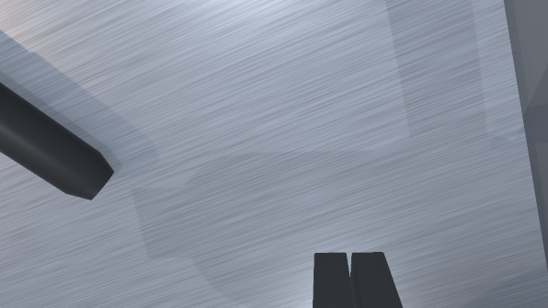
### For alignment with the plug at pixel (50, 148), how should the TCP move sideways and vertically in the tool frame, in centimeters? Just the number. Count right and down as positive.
-7.2, -1.5

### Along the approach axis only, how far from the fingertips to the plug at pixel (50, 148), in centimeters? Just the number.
2.7

